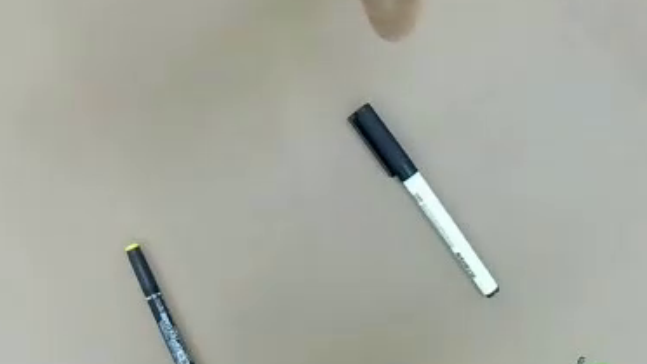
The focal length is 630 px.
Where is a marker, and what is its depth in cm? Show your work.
Pixel: (366, 121)
Opposite edges: (357, 109), (493, 293)
Apparent size = √((493 - 357)² + (293 - 109)²) = 229 px
Real size ≈ 13.6 cm
Distance from the camera = focal length × real size / apparent size = 630 × 13.6 / 229 = 37.4 cm
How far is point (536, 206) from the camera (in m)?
0.372
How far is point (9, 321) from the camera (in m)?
0.386
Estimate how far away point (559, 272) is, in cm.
37.4
